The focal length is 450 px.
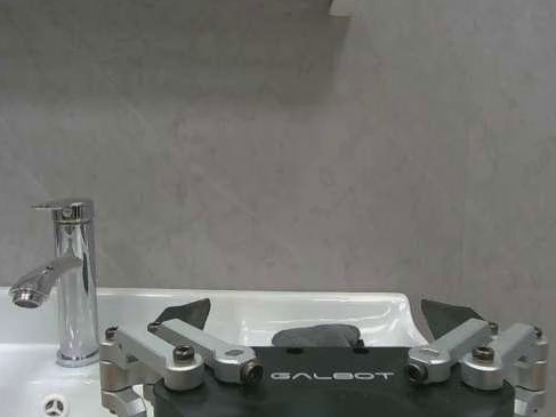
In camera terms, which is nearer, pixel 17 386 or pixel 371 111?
pixel 17 386

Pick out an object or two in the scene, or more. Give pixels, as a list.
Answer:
- towel [316, 336]

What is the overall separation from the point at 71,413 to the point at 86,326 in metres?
0.091

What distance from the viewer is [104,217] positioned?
0.583m

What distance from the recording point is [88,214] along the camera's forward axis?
1.639 feet

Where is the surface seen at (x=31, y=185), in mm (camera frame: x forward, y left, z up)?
(578, 314, 29)

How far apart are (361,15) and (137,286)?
17.95 inches

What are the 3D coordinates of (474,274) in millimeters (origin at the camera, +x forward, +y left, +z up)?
(600, -268, -91)

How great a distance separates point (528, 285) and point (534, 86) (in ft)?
0.885

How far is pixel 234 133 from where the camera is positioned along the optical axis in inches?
22.72

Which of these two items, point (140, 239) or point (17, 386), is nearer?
point (17, 386)

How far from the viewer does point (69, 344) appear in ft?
1.692

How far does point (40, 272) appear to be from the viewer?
438 mm

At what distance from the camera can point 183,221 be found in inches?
23.07

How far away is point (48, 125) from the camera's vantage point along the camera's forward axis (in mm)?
571

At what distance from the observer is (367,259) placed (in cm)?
59.6

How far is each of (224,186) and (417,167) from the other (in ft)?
0.838
